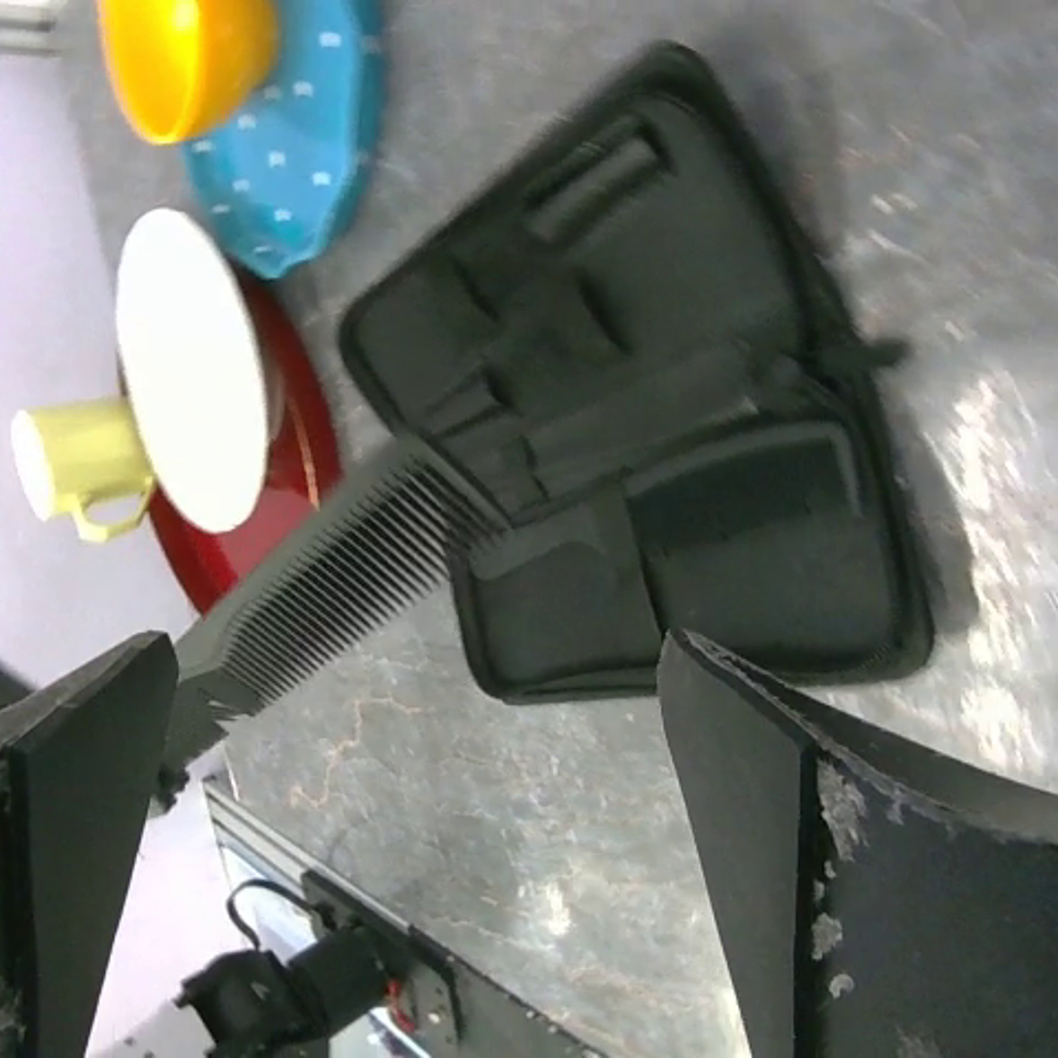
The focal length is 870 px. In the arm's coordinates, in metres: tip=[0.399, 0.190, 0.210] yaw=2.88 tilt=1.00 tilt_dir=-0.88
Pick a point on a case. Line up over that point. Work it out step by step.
Case: pixel (675, 400)
Going straight down, the gripper lands at: (917, 459)
Error right in the image: about -0.081 m
Error up in the image: about 0.007 m
Image right, in the arm's axes = (cos(yaw), sin(yaw)) = (cos(2.88), sin(2.88)) = (-0.966, 0.259)
Image up, in the arm's axes = (-sin(yaw), cos(yaw)) = (-0.259, -0.966)
Move = error right * image right + error up * image up = -0.081 * (-0.966, 0.259) + 0.007 * (-0.259, -0.966) = (0.076, -0.028) m
Goal = tip + move = (0.399, 0.190) + (0.076, -0.028) = (0.475, 0.162) m
Length of the move = sqrt(0.076^2 + (-0.028)^2) = 0.081 m
Lined up before moving (within 0.02 m)? 0.081 >= 0.02, so no
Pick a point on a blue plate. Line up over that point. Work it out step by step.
Blue plate: pixel (309, 133)
Going straight down, the gripper lands at: (917, 459)
Error right in the image: about -0.317 m
Error up in the image: about 0.112 m
Image right, in the arm's axes = (cos(yaw), sin(yaw)) = (cos(2.88), sin(2.88)) = (-0.966, 0.259)
Image up, in the arm's axes = (-sin(yaw), cos(yaw)) = (-0.259, -0.966)
Move = error right * image right + error up * image up = -0.317 * (-0.966, 0.259) + 0.112 * (-0.259, -0.966) = (0.277, -0.190) m
Goal = tip + move = (0.399, 0.190) + (0.277, -0.190) = (0.676, 0.000) m
Length of the move = sqrt(0.277^2 + (-0.190)^2) = 0.336 m
Lined up before moving (within 0.02 m)? 0.336 >= 0.02, so no
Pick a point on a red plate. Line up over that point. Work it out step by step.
Red plate: pixel (305, 430)
Going straight down, the gripper lands at: (917, 459)
Error right in the image: about -0.325 m
Error up in the image: about -0.048 m, after correcting for the viewing angle (in raw pixels, the point is above the landing spot)
Image right, in the arm's axes = (cos(yaw), sin(yaw)) = (cos(2.88), sin(2.88)) = (-0.966, 0.259)
Image up, in the arm's axes = (-sin(yaw), cos(yaw)) = (-0.259, -0.966)
Move = error right * image right + error up * image up = -0.325 * (-0.966, 0.259) + (-0.048) * (-0.259, -0.966) = (0.326, -0.038) m
Goal = tip + move = (0.399, 0.190) + (0.326, -0.038) = (0.725, 0.152) m
Length of the move = sqrt(0.326^2 + (-0.038)^2) = 0.328 m
Lined up before moving (within 0.02 m)? 0.328 >= 0.02, so no
